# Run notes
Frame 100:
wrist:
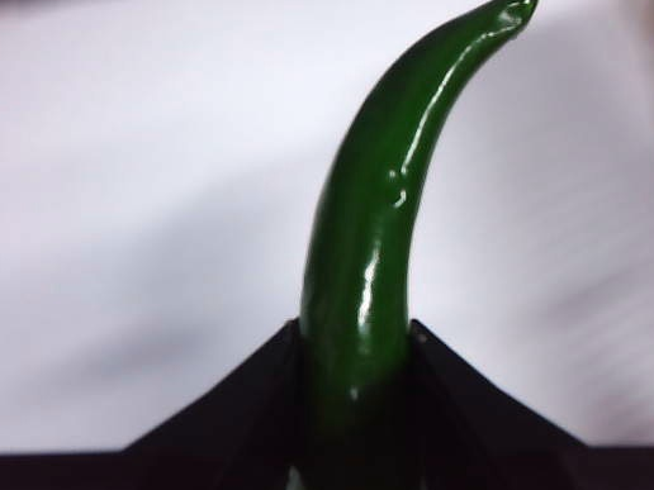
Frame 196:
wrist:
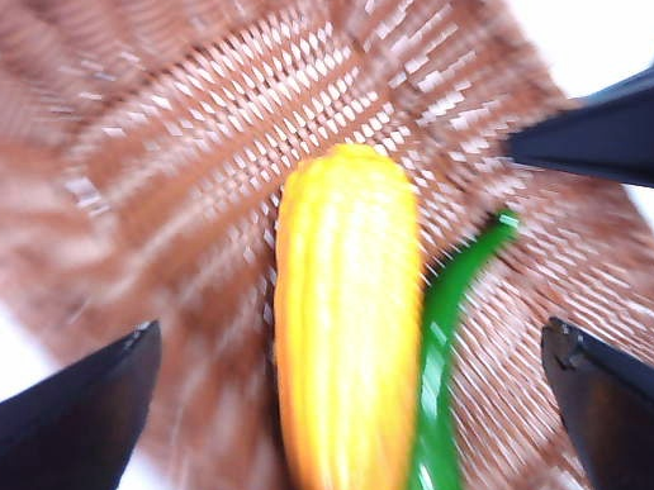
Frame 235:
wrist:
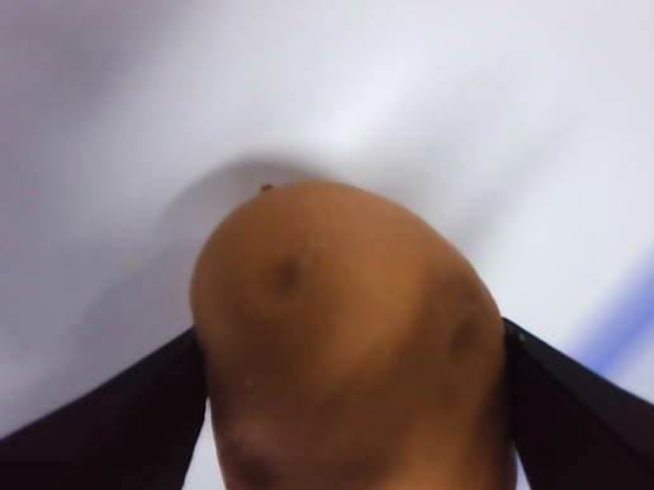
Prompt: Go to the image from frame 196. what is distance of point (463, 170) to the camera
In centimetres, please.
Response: Maybe 26.6cm.

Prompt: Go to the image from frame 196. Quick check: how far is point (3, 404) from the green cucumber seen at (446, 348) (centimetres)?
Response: About 17.0cm, straight-line.

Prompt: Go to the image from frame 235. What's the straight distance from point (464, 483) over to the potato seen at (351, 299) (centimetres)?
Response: Close to 3.7cm.

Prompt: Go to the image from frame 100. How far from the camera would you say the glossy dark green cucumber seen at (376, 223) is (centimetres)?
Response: That's 11.4cm.

